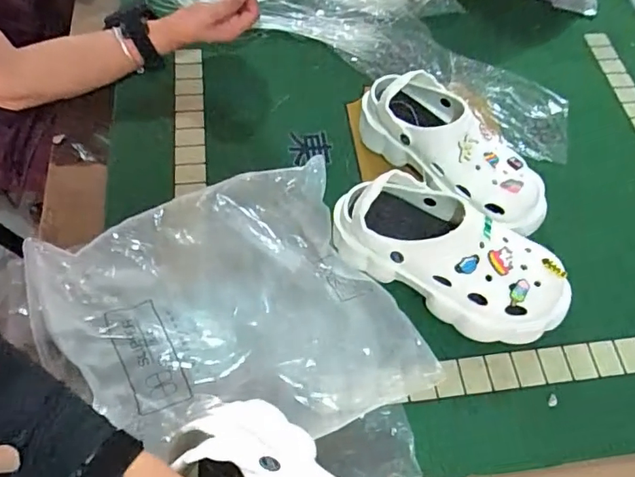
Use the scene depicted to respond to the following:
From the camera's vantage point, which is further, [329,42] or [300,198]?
[329,42]

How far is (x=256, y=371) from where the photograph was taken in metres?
0.53

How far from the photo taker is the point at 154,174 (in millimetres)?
668

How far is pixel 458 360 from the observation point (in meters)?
0.57

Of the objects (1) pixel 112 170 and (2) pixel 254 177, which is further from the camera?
(1) pixel 112 170

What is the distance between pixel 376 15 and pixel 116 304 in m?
0.57

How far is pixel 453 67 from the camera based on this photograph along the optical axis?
76.5 centimetres

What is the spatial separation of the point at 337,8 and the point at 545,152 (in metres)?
0.38

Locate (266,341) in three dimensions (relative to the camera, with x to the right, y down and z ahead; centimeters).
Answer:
(-5.2, 10.7, 53.6)

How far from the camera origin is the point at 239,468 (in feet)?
1.16

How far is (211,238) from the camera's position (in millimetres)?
572

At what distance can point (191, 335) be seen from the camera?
0.54 meters

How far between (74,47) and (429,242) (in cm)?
51.6

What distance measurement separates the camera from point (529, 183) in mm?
600

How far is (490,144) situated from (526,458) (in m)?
0.35

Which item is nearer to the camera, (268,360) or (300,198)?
(268,360)

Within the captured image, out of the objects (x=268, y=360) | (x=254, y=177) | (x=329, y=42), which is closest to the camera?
(x=268, y=360)

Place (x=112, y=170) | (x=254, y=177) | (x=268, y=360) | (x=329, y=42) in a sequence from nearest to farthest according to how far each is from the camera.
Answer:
(x=268, y=360) → (x=254, y=177) → (x=112, y=170) → (x=329, y=42)

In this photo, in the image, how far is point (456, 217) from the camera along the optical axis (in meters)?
0.58

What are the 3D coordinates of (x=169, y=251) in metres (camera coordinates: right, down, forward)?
(-0.163, 0.015, 0.569)

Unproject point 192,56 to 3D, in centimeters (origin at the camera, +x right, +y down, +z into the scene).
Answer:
(-17.9, -26.2, 74.7)

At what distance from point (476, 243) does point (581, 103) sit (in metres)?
0.40

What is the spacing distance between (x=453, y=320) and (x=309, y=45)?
18.43 inches
